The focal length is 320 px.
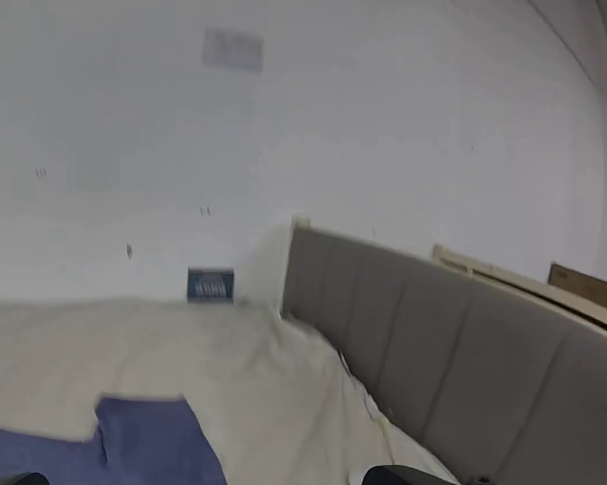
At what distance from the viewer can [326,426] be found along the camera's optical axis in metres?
0.50

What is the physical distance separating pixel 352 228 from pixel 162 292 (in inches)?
32.55

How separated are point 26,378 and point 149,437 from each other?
0.33 meters

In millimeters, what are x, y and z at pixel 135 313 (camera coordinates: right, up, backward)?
(-517, -210, -894)

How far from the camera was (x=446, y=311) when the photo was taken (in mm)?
513

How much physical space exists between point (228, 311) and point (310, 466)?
2.324ft

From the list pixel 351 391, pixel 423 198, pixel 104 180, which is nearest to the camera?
pixel 351 391

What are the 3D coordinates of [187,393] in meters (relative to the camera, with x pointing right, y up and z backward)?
(-0.211, -0.280, -0.530)

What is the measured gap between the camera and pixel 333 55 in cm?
128.5

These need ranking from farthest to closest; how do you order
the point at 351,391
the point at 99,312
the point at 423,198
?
the point at 423,198
the point at 99,312
the point at 351,391

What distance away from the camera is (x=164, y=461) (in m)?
0.34

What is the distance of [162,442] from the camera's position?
14.89 inches

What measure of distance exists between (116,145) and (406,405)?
114.4 cm

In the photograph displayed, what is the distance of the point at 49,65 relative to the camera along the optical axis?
835mm

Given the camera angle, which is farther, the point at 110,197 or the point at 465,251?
the point at 465,251

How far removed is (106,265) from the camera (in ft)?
3.33

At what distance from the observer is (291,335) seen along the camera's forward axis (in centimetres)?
87.0

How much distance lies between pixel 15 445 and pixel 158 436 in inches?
9.10

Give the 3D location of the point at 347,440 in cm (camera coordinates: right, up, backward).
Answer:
(9.1, -32.1, -47.8)

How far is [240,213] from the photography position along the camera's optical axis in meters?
1.21

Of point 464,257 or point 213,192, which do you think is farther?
point 464,257

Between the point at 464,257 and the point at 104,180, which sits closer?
the point at 104,180

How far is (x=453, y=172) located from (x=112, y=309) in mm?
1692
